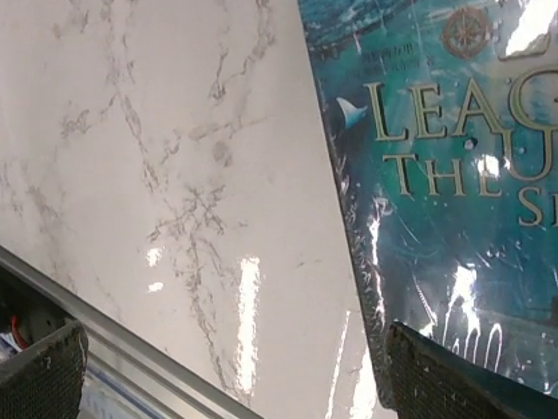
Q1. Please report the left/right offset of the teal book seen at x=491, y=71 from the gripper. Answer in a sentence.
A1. The arm's lateral step to align the jaws with the teal book seen at x=491, y=71 is 6.8 centimeters to the right.

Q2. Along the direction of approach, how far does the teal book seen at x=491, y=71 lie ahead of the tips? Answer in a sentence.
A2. Depth-wise, along the approach, the teal book seen at x=491, y=71 lies in front of the fingers by 4.4 centimeters.

